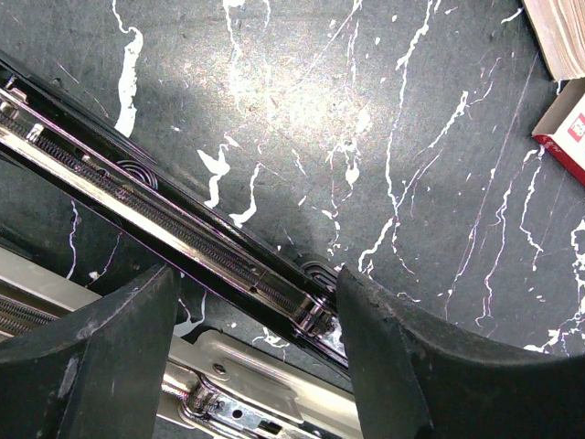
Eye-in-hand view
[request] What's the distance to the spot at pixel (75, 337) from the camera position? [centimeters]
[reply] I'd say 7.6 cm.
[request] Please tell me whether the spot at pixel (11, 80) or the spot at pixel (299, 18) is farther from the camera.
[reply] The spot at pixel (299, 18) is farther.
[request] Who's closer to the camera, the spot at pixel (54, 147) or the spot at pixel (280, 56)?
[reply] Looks like the spot at pixel (54, 147).
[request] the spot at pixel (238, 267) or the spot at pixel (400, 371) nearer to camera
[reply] The spot at pixel (400, 371) sits closer.
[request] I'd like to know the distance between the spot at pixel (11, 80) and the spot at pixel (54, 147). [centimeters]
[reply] It comes to 2.5 cm.
